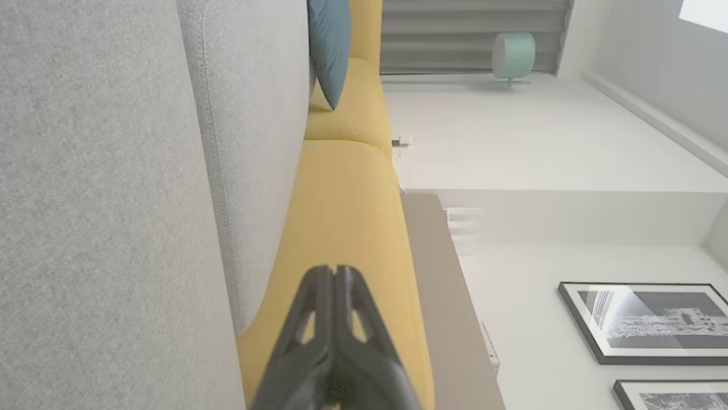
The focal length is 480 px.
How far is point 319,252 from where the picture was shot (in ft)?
3.617

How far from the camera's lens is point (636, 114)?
3.043 m

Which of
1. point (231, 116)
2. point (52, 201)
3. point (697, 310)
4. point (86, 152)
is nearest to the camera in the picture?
point (52, 201)

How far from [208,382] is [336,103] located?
163.6 cm

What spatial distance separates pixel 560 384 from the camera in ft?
4.789

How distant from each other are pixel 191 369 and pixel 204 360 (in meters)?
0.032

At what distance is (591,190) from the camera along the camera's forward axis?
2117 millimetres

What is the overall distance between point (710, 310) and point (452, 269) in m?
0.971

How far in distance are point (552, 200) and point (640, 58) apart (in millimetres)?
1752

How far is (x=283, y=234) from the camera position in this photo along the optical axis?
116.6 centimetres

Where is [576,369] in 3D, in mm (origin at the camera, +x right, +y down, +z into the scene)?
(666, 516, 1514)

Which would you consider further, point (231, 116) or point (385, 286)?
point (385, 286)

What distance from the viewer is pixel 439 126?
9.258 feet

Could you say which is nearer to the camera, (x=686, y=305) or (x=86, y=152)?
(x=86, y=152)

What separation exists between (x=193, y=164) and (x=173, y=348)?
6.00 inches

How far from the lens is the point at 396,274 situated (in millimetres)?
1092

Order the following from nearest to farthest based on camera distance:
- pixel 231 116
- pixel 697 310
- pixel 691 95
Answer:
pixel 231 116
pixel 697 310
pixel 691 95

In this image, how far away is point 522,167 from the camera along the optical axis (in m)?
2.334

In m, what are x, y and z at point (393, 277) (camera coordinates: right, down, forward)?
(0.065, 0.163, 1.076)

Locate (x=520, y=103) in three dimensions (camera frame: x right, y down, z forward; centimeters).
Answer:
(100.2, -64.6, 321.8)

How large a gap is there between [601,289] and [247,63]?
167.1cm

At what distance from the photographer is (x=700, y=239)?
220.4 cm
